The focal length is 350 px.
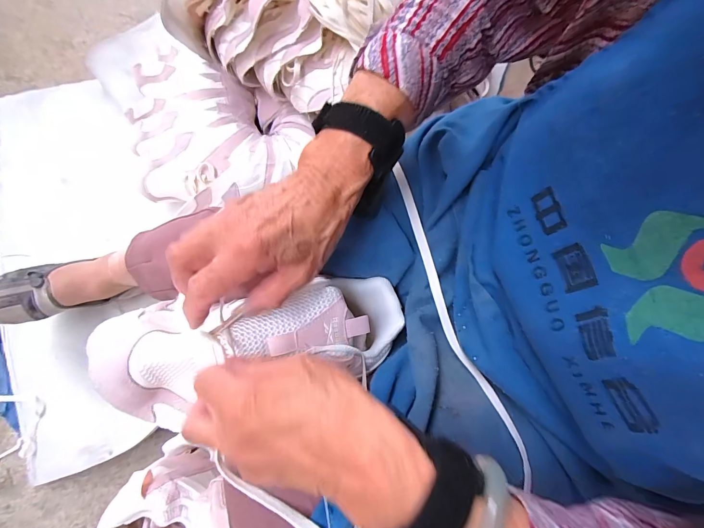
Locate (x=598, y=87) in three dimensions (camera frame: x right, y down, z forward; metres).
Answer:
(0.132, -0.094, 0.187)

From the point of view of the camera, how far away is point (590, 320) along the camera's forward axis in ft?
0.686

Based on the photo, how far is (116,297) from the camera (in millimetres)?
612

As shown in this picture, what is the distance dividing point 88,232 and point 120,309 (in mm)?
200

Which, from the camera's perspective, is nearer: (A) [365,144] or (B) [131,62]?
(A) [365,144]

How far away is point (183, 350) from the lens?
0.857 feet

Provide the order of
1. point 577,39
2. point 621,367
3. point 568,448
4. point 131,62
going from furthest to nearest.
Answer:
point 131,62, point 568,448, point 577,39, point 621,367

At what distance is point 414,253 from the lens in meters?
0.327

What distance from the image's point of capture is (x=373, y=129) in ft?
0.747

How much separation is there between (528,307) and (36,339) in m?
0.754

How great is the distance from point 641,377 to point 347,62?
0.512 metres

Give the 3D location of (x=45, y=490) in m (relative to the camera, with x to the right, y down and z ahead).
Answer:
(-0.510, 0.378, 0.583)

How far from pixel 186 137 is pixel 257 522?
22.24 inches

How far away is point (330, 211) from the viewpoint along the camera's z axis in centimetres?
23.3

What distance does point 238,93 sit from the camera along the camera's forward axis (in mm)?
649

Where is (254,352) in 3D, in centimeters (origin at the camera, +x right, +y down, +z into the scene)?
(-7.4, 6.7, 26.5)

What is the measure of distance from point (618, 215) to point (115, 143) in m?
0.863

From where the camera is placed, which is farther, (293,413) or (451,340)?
(451,340)

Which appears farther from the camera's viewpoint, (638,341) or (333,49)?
(333,49)

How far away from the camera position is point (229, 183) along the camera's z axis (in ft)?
1.913

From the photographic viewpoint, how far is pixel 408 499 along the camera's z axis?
0.157 metres

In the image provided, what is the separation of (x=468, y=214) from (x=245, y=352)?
0.738ft

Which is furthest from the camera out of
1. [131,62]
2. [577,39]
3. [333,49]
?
[131,62]
